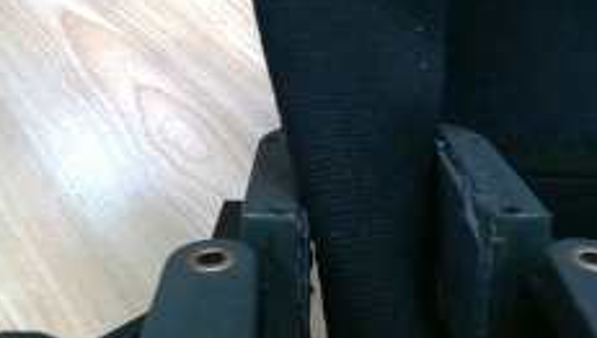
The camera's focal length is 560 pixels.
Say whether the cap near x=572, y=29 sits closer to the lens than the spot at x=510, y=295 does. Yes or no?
No.
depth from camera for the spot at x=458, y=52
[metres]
0.136
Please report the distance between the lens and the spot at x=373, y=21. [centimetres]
9.1
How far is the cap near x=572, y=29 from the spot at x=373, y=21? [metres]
0.080
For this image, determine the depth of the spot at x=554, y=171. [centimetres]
13.7
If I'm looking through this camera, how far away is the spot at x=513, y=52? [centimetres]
13.6
